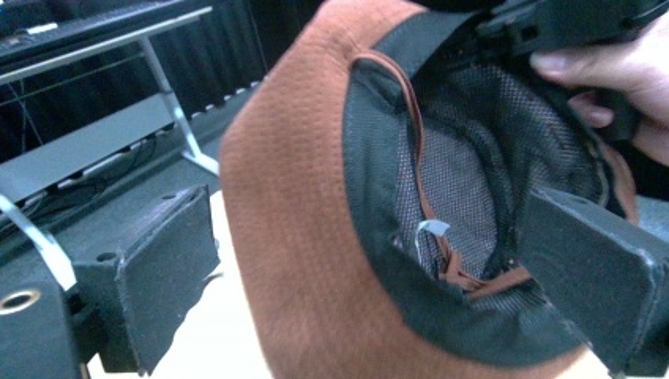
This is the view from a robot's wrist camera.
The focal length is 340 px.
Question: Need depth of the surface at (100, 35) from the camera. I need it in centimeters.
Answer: Its depth is about 95.6cm.

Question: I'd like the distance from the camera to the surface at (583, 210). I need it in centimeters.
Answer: Estimated at 7.7cm.

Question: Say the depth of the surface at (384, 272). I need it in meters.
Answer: Its depth is about 0.168m.

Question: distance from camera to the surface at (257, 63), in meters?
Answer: It's 2.513m away.

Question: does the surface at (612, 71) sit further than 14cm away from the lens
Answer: Yes.

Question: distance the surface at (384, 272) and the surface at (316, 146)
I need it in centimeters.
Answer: Roughly 7.1cm in a straight line.

